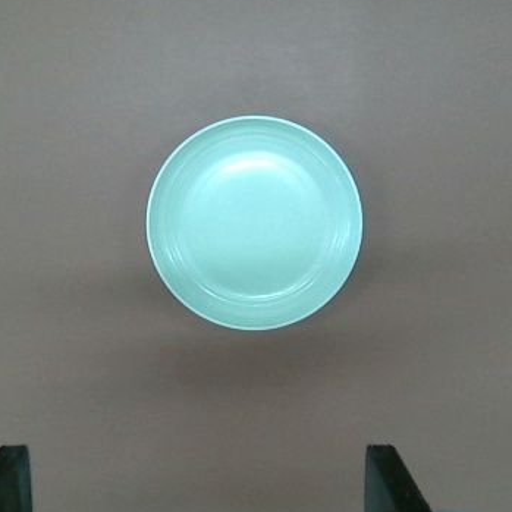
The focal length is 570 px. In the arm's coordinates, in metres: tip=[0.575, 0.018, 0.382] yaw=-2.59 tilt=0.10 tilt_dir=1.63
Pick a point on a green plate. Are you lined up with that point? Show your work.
Green plate: at (254, 220)
Spot straight below the gripper: (242, 238)
Error right in the image ≈ 0.011 m
Error up in the image ≈ 0.017 m
Image right, in the arm's axes = (cos(yaw), sin(yaw)) = (cos(-2.59), sin(-2.59)) = (-0.852, -0.524)
Image up, in the arm's axes = (-sin(yaw), cos(yaw)) = (0.524, -0.852)
Move = error right × image right + error up × image up = 0.011 × (-0.852, -0.524) + 0.017 × (0.524, -0.852) = (0.000, -0.020) m
New position = tip + move = (0.575, 0.018) + (0.000, -0.020) = (0.575, -0.002) m
Length of the move = √(0.000² + (-0.020)²) = 0.02000 m
Lined up (within 0.02 m)? 0.02000 ≥ 0.02, so no
